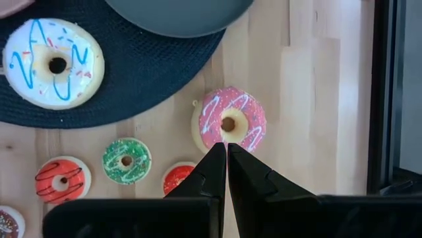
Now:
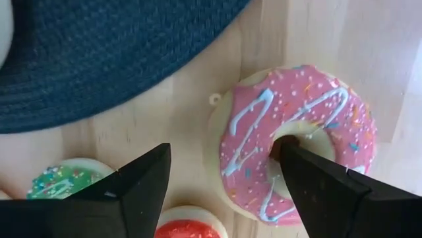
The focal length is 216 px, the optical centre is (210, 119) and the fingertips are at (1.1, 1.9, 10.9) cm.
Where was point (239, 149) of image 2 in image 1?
[207, 121]
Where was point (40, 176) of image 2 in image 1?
[110, 145]
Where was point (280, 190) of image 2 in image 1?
[227, 140]
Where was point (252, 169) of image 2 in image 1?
[213, 130]
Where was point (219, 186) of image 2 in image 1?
[200, 140]
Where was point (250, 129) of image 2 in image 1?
[211, 112]
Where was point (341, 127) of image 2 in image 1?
[247, 110]
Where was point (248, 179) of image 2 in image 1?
[212, 134]
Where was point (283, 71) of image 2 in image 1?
[221, 89]
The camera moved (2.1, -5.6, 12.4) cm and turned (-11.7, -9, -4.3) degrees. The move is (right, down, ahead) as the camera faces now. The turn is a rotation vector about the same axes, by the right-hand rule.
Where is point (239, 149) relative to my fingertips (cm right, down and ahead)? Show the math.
Same point in image 1: (207, 121)
Lens distortion: small
Without the rotation = (207, 121) rotated by (11.7, 9, 4.3) degrees = (243, 77)
Parallax in y = 77 - 149 = -72 px
Pixels from centre = 77 - 119 = -42 px
Depth = (focal length * move down - pixels from centre * move ahead) / parallax = (216 * (-5.6) - (-42) * 12.4) / (-72) = (-1209.6 - (-520.8)) / (-72) = -688.8 / (-72) = 9.6 cm
Right of the camera = (x - centre x) * depth / focal length = (239 - 210) * 9.6 / 216 = 1.3 cm
Down from the camera = (y - centre y) * depth / focal length = (149 - 119) * 9.6 / 216 = 1.3 cm
From the fingertips = (right, down, depth) - fingertips = (1.3, 1.3, 9.6) - (1.1, 1.9, 10.9) = (0.2, -0.6, -1.3) cm
If I closed now, would that point be between the fingertips? yes
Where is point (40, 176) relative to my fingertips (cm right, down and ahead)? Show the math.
Same point in image 1: (110, 145)
Lens distortion: small
Without the rotation = (110, 145) rotated by (11.7, 9, 4.3) degrees = (149, 95)
Parallax in x = 149 - 40 = 109 px
Pixels from centre = 149 - 210 = -61 px
Depth = (focal length * move right - pixels from centre * move ahead) / parallax = (216 * 2.1 - (-61) * 12.4) / 109 = (453.6 - (-756.4)) / 109 = 1210 / 109 = 11.1 cm
Right of the camera: about -8.9 cm
Down from the camera: about 3.0 cm
From the fingertips = (right, down, depth) - fingertips = (-8.9, 3.0, 11.1) - (1.1, 1.9, 10.9) = (-10.0, 1.1, 0.2) cm
If I closed now, would that point be between the fingertips? no
